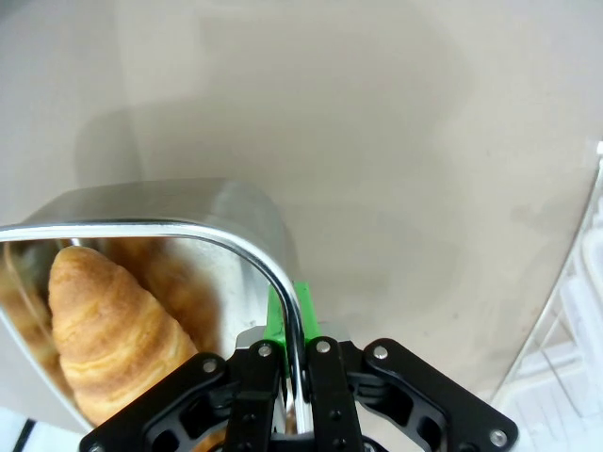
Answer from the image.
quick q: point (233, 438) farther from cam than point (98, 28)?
Nope.
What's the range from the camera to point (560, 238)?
Estimated at 18.5 cm.
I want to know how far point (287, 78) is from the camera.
About 13.9 cm.
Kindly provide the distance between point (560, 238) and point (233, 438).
About 22.4 cm.
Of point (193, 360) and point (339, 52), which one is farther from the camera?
Point (339, 52) is further.
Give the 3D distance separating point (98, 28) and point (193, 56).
~5.4 cm
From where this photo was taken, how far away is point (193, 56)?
Close to 13.2 cm.
